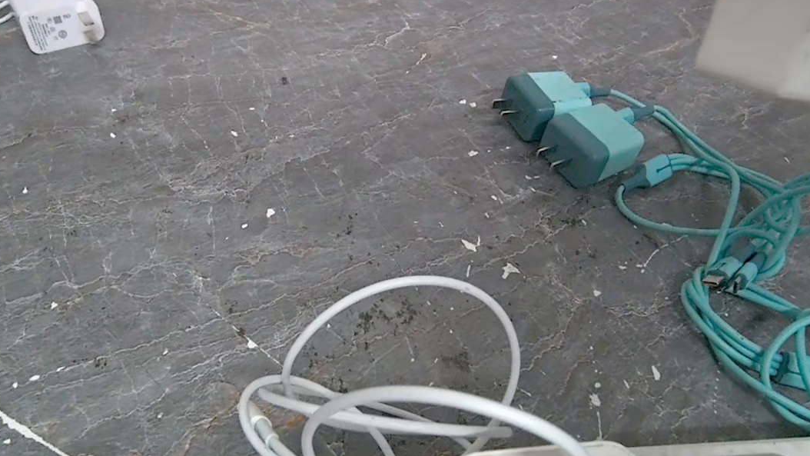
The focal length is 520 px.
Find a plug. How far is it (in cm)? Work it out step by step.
Position in the image: (590, 141)
Opposite edges: (559, 173), (620, 112)
Size in pixels = sqrt((620 - 559)^2 + (173 - 112)^2) = 86 px
Real size: about 5.2 cm
Depth = focal length * real size / size in pixels = 520 * 5.2 / 86 = 31.4 cm
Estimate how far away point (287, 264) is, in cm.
26.5
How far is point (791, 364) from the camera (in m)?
0.239
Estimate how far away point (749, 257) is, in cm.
27.3
